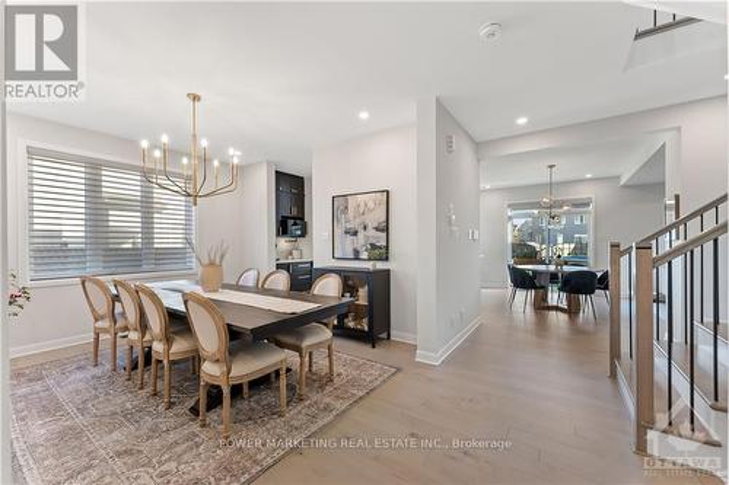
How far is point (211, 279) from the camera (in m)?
3.07
